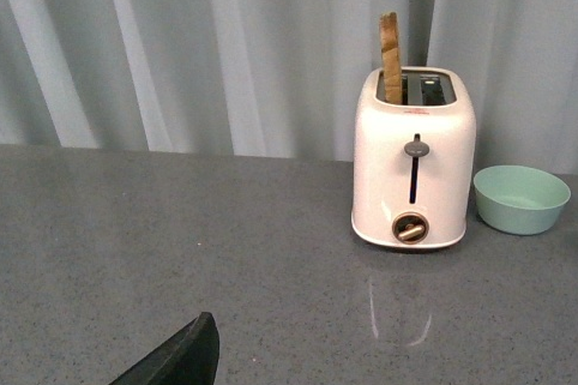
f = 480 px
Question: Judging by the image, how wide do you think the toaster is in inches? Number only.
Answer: 4.9

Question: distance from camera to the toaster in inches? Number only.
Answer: 18.2

